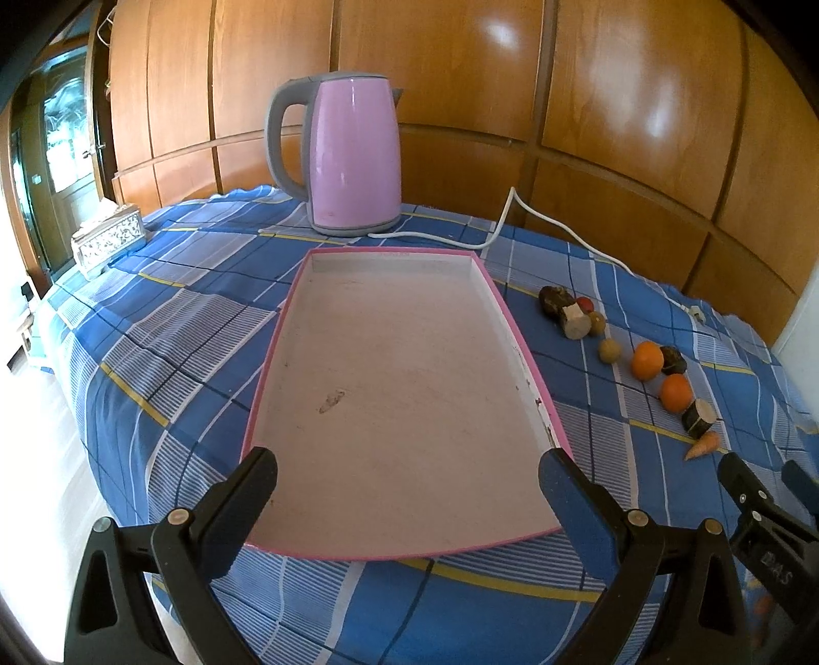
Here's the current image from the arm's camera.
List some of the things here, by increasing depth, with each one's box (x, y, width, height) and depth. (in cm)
1. white tray: [243, 248, 326, 312], 21.4 cm
2. orange fruit: [631, 341, 33, 41], 24.5 cm
3. small brown round fruit: [598, 338, 23, 26], 26.7 cm
4. small brown round fruit: [588, 311, 19, 26], 29.5 cm
5. pink electric kettle: [265, 72, 136, 165], 33.3 cm

